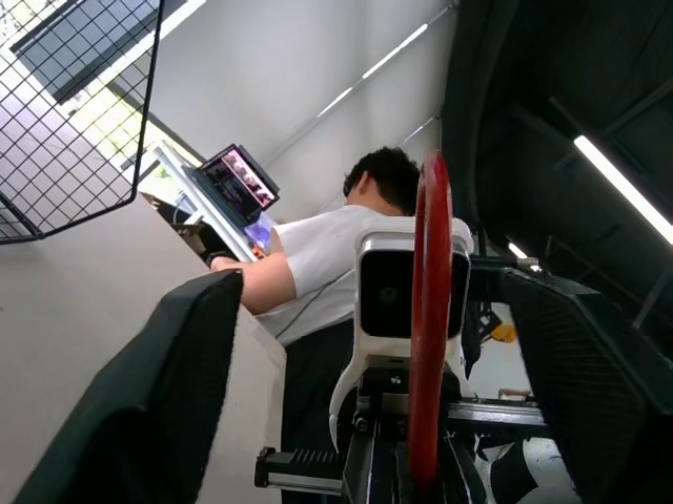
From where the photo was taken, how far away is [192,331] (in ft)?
0.233

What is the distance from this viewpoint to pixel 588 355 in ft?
0.222

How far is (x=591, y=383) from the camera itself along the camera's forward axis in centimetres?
6.7

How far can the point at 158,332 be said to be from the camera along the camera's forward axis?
6.8 cm

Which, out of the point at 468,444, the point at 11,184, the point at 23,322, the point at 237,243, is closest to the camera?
the point at 468,444

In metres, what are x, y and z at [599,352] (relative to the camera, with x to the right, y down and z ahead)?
(0.042, 0.016, 0.065)

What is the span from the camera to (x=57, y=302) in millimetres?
285

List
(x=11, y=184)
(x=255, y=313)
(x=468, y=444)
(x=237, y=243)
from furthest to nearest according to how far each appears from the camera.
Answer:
1. (x=237, y=243)
2. (x=255, y=313)
3. (x=11, y=184)
4. (x=468, y=444)

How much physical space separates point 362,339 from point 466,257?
57mm

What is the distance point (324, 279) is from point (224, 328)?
80.6 centimetres

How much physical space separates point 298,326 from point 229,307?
0.823m

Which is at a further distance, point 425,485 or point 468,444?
point 468,444

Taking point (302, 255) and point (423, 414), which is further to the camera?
point (302, 255)

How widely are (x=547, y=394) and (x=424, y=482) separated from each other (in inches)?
1.19

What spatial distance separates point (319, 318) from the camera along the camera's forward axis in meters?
0.906

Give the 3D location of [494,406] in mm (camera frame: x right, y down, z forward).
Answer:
(60, 59, 156)

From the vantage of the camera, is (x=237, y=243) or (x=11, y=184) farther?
(x=237, y=243)

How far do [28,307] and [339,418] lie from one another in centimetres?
21.3

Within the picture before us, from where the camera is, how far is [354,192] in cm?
101.6

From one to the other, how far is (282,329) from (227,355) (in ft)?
2.710

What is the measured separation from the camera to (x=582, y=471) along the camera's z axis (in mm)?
71

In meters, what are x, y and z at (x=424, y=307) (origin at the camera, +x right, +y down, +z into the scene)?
(0.018, 0.011, 0.085)

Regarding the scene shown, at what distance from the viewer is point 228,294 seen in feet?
0.305
